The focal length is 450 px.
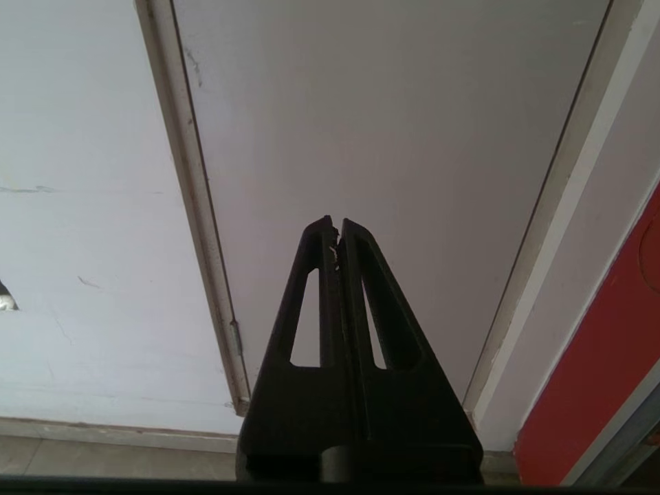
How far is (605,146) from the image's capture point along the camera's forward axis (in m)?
0.59

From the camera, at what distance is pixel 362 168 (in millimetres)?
656

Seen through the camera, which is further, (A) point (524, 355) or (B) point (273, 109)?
(A) point (524, 355)

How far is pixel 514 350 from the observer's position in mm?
845

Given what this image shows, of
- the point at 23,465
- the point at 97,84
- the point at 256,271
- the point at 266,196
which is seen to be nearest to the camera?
the point at 97,84

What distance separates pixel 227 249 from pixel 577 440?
26.60 inches

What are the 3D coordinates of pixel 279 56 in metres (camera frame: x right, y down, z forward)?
(-0.064, -0.240, 0.558)

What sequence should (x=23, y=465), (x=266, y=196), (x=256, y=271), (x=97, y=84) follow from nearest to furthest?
1. (x=97, y=84)
2. (x=266, y=196)
3. (x=256, y=271)
4. (x=23, y=465)

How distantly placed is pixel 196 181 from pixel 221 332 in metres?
0.34

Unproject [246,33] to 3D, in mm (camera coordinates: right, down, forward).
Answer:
(-103, -263, 542)

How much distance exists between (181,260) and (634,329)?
68.1 cm

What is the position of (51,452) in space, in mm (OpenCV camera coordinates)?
(-738, 545, 1121)

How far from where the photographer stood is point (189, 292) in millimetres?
787

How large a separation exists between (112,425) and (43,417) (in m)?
0.19

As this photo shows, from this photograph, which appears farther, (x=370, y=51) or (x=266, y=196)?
(x=266, y=196)

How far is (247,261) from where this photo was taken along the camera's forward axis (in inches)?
30.67

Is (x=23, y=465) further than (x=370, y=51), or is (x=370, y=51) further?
(x=23, y=465)

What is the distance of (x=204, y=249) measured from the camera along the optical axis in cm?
75.9

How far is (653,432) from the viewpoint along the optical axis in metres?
0.67

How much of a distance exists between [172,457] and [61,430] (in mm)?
303

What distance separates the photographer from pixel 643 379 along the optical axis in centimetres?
62.0

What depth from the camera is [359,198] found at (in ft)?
2.26

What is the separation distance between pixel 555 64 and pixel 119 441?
1240 mm
